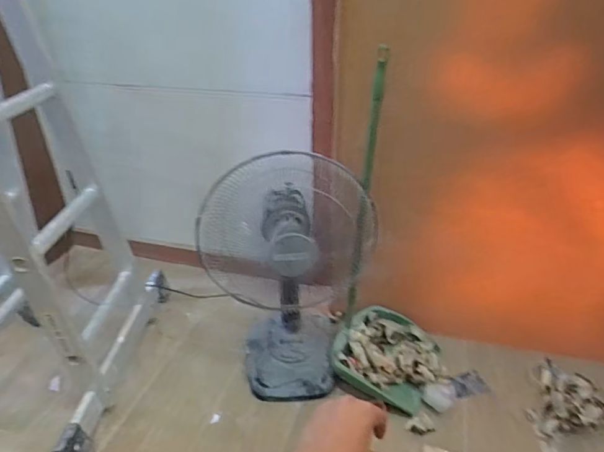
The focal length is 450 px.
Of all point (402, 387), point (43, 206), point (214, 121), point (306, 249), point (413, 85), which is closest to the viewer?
point (306, 249)

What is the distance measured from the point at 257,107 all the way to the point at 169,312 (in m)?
0.709

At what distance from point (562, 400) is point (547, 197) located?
493mm

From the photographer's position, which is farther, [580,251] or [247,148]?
[247,148]

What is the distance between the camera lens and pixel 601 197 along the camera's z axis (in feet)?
3.335

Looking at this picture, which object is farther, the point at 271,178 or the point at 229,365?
the point at 229,365

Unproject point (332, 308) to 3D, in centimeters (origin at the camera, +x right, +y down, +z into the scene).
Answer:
(9.8, 26.3, 145.1)

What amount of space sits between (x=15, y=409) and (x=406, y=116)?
1380mm

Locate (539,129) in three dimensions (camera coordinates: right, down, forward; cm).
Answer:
(56.2, -23.0, 107.6)

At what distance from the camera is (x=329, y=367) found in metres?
1.191

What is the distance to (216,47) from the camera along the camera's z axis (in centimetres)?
139.5

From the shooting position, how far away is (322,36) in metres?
1.154

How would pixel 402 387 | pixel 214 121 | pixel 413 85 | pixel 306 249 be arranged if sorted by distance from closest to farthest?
pixel 306 249, pixel 402 387, pixel 413 85, pixel 214 121

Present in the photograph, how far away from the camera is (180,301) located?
150.3 cm

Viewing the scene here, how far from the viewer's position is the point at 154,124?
61.40 inches

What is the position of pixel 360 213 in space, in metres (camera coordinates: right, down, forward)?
(0.136, -0.029, 1.053)

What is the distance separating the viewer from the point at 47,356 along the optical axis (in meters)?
1.281

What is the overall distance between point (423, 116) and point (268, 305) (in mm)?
741

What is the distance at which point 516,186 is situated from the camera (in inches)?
48.89

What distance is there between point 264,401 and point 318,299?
0.341 meters

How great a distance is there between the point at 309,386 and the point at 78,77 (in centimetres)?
122.3

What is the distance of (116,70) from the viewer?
149.0cm
